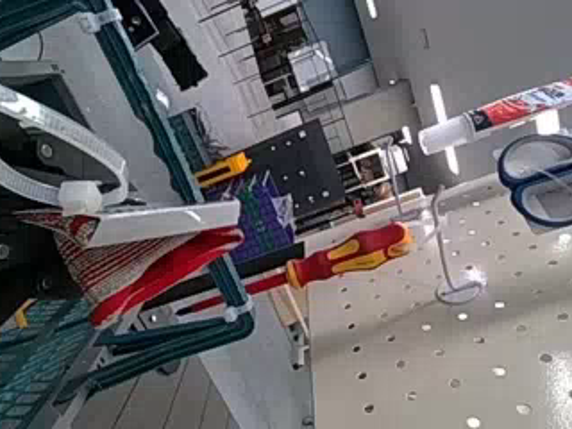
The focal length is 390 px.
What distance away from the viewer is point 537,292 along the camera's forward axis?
0.290m

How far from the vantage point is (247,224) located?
105.26 inches

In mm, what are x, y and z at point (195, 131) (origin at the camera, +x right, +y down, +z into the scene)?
(-655, -606, 2835)

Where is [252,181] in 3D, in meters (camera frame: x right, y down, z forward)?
(-0.240, -0.243, 2.847)

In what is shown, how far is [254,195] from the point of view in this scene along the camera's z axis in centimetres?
258.5

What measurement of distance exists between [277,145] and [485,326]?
300.3 cm

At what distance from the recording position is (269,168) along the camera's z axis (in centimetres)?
318.7

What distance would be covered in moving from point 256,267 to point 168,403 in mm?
228

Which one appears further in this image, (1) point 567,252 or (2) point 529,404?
(1) point 567,252

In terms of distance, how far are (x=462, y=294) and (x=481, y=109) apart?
0.229m

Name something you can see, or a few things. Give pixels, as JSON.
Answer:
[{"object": "gloves", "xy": [145, 272]}]

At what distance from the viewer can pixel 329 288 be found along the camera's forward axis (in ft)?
1.317

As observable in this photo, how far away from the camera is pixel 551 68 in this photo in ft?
8.492

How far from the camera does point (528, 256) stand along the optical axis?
1.076 feet

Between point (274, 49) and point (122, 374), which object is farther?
point (274, 49)

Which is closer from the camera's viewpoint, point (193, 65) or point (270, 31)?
point (193, 65)

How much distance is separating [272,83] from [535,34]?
3.750m

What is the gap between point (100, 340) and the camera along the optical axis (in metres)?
0.271
